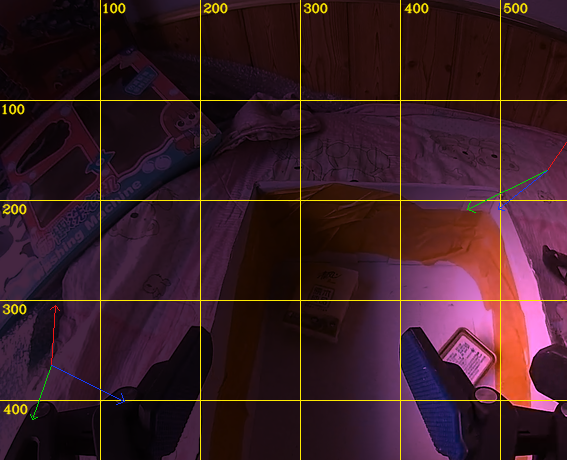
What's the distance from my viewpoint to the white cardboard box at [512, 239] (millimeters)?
Depth: 211 millimetres.
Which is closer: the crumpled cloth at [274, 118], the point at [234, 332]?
Pretty sure it's the point at [234, 332].
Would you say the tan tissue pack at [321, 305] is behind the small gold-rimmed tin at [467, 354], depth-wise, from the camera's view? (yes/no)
Yes.
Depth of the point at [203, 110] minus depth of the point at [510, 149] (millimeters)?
The point at [203, 110] is 112 millimetres farther back.
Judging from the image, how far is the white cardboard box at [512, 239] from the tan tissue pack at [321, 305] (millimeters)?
I'd say 184 millimetres.
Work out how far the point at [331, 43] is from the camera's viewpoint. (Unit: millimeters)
The depth is 486 millimetres.
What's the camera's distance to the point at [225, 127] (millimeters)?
That's 528 millimetres.
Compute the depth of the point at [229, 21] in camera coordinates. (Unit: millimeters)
491 millimetres, roughly.
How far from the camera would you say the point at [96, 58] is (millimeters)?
Roughly 463 millimetres.
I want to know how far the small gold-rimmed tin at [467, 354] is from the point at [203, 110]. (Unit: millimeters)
Roughly 563 millimetres in a straight line.
